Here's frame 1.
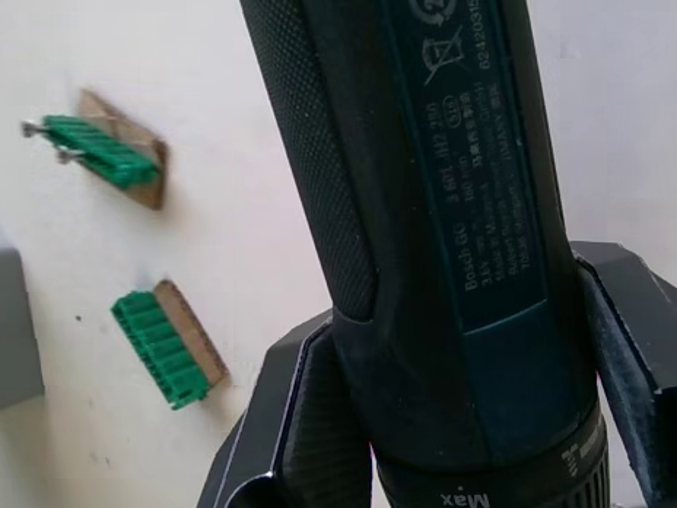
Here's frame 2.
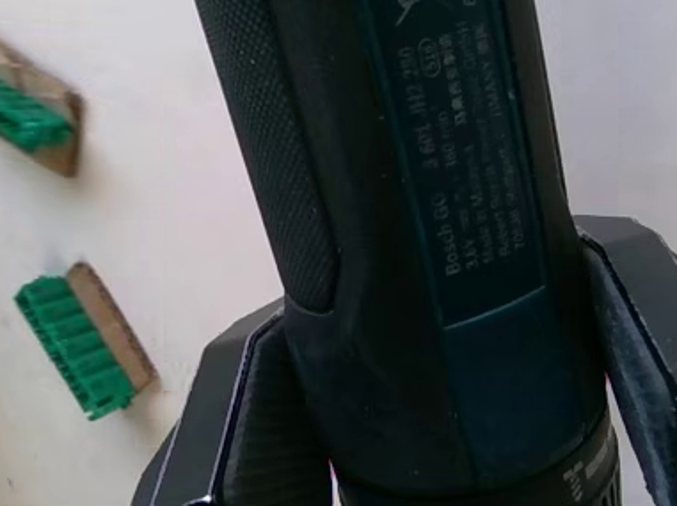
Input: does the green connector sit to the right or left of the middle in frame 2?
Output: left
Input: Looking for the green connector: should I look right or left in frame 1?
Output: left
